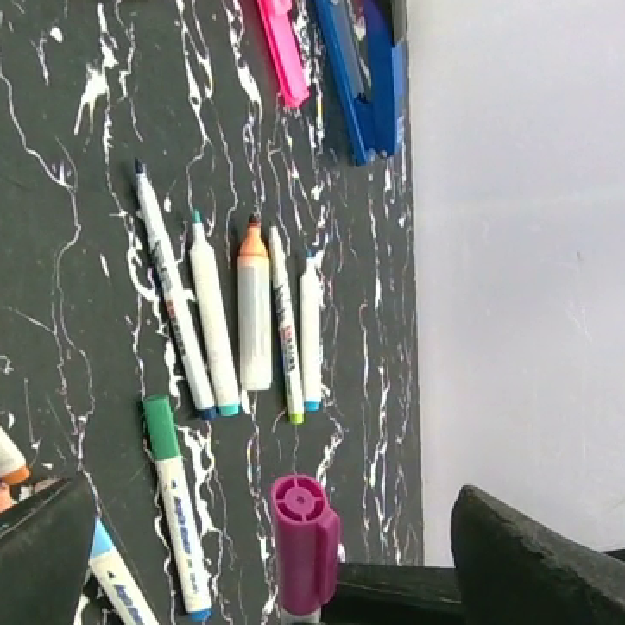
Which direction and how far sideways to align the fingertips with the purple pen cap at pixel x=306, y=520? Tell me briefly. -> Approximately 0.008 m to the right.
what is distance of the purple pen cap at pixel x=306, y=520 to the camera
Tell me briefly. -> 0.136 m.
